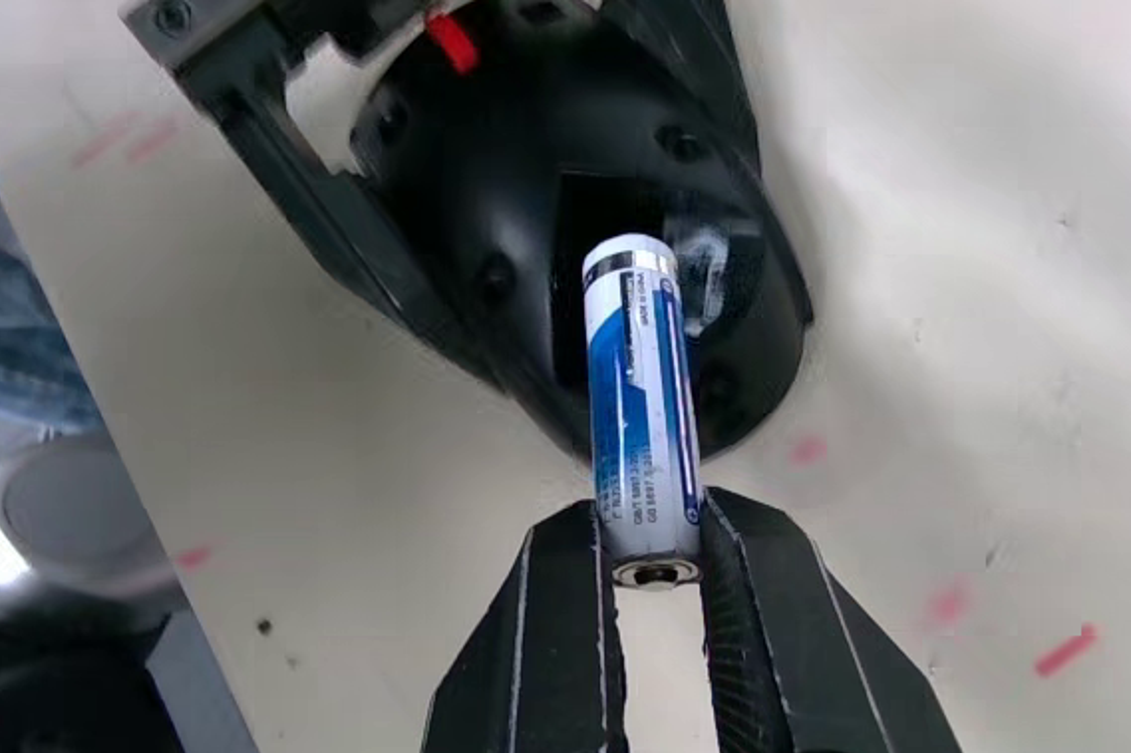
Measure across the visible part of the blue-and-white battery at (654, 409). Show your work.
True span ≈ 1.3 cm
Edges: (592, 415), (692, 406)
Span in pixels = √((692 - 592)² + (415 - 406)²) = 100 px
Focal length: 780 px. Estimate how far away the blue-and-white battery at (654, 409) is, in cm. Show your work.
Depth = focal length · true span / span in pixels = 780 · 1.3 / 100 = 10.1 cm
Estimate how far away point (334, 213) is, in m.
0.137
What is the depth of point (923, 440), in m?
0.145
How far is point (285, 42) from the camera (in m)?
0.135
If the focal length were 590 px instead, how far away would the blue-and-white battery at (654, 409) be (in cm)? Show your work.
Depth = focal length · true span / span in pixels = 590 · 1.3 / 100 = 7.7 cm
